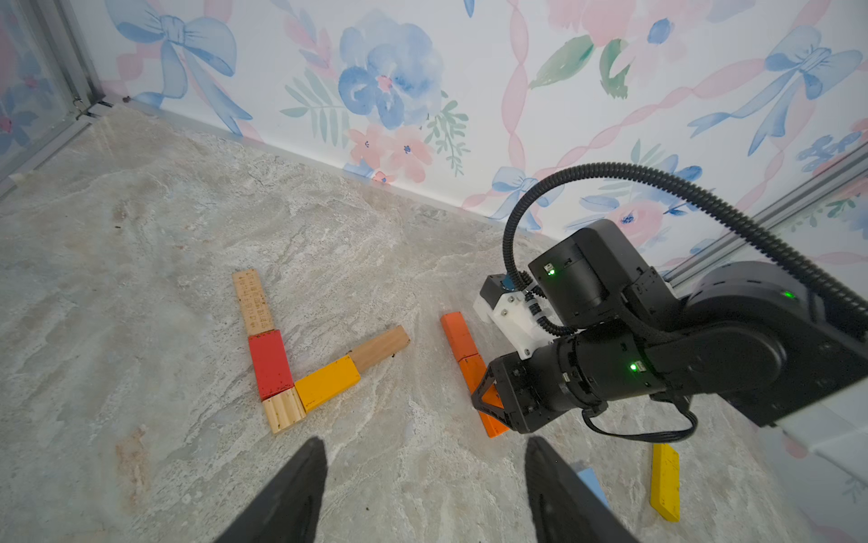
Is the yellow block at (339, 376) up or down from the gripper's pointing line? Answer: Down
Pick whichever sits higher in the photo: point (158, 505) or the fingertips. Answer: The fingertips
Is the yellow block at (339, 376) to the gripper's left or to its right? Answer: Left
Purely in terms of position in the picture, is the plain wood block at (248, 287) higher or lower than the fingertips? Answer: Higher
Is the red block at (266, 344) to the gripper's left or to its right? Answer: Left
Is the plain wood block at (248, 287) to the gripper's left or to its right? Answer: Left
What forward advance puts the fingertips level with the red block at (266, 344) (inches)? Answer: 7.2 inches
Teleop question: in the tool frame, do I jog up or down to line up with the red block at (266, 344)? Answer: Down
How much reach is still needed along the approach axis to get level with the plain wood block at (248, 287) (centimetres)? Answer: 22.7 centimetres
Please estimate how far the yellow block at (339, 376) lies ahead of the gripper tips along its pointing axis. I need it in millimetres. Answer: 176 millimetres
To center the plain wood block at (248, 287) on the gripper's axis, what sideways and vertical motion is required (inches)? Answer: Left: 7.7 inches / down: 2.8 inches
